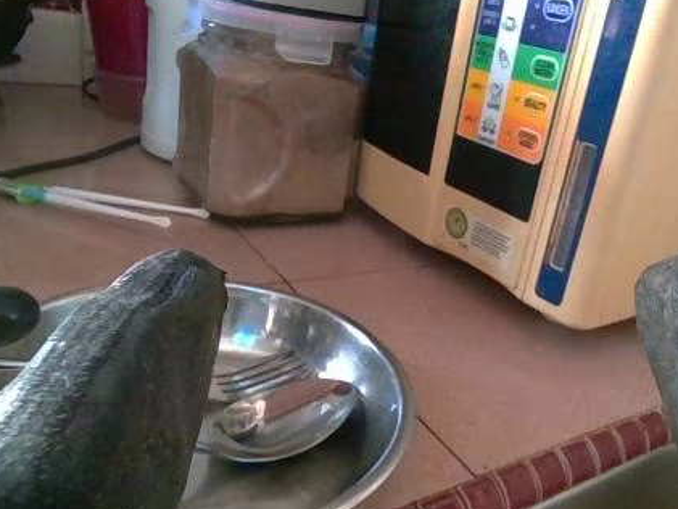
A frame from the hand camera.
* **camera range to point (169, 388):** 7.7 cm
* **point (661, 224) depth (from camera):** 34.4 cm
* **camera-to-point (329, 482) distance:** 24.6 cm
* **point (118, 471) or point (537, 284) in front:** point (118, 471)
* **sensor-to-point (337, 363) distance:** 29.4 cm
